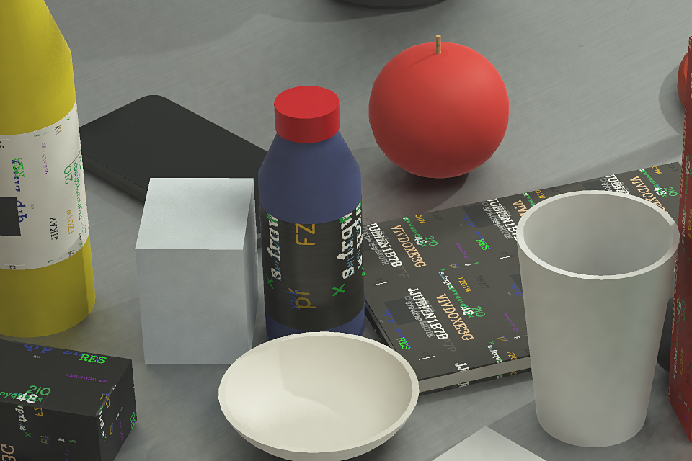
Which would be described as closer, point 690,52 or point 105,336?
point 690,52

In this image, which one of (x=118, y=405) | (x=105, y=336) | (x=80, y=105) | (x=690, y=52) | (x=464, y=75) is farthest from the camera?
(x=80, y=105)

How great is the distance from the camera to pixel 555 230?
1.105 meters

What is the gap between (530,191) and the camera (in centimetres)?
129.1

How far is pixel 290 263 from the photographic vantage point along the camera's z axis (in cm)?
114.5

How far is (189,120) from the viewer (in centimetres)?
134.5

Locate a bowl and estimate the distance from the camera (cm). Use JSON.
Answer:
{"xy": [318, 395], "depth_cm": 113.9}

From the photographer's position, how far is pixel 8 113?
3.680 ft

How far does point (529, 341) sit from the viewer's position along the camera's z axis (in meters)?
1.100

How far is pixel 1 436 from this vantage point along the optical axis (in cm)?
110.0

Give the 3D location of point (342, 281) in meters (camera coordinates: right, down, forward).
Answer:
(-0.002, 0.024, 1.154)

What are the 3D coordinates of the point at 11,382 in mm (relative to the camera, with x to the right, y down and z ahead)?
(-150, 68, 1100)

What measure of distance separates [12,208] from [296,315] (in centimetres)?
14.3

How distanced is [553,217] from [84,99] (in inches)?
14.89

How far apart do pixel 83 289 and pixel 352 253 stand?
0.140m

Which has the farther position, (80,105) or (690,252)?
(80,105)

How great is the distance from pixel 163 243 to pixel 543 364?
187 mm

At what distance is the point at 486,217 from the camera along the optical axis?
49.29 inches

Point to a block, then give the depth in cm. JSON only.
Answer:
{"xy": [197, 270], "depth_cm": 113.9}
